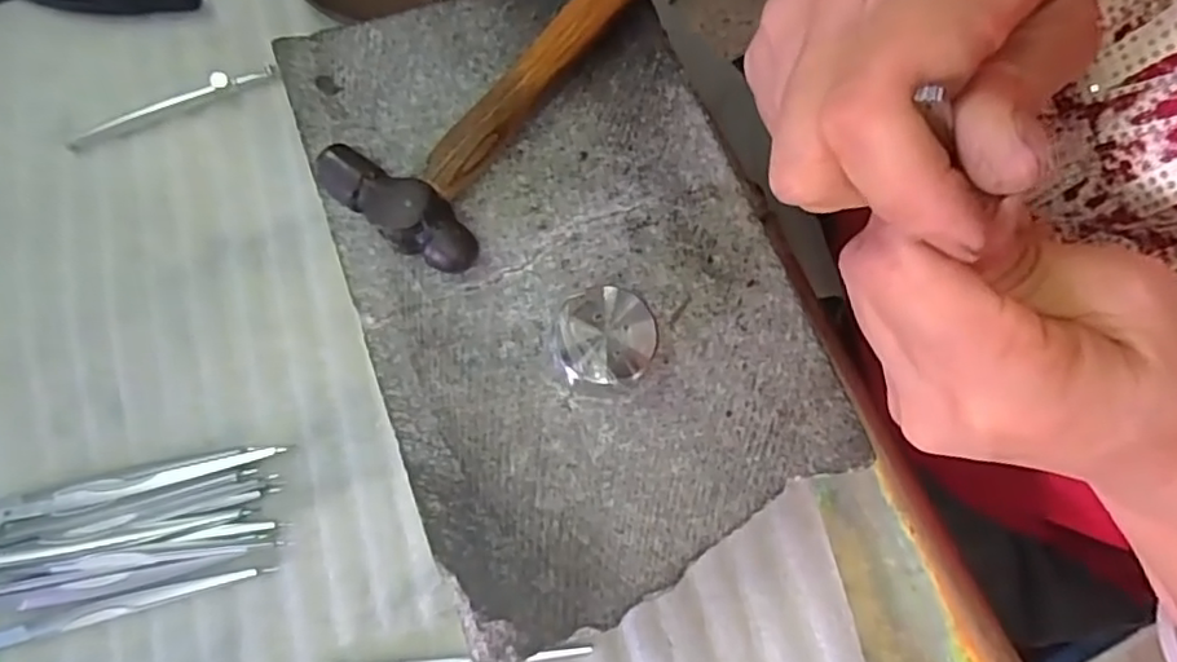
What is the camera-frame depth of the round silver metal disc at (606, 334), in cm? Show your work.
Opposite edges: (555, 332), (658, 332)
Actual span across the line of sight ≈ 3.5 cm
Apparent span = 658 − 555 = 103 px
Focal length ≈ 730 px
Depth = focal length × actual span ÷ apparent span = 730 × 3.5 ÷ 103 = 24.8 cm
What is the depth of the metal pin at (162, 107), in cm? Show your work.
Opposite edges: (67, 143), (275, 65)
Actual span across the line of sight ≈ 10.3 cm
Apparent span = √((275 − 67)² + (143 − 65)²) = 222 px
Depth = focal length × actual span ÷ apparent span = 730 × 10.3 ÷ 222 = 33.9 cm
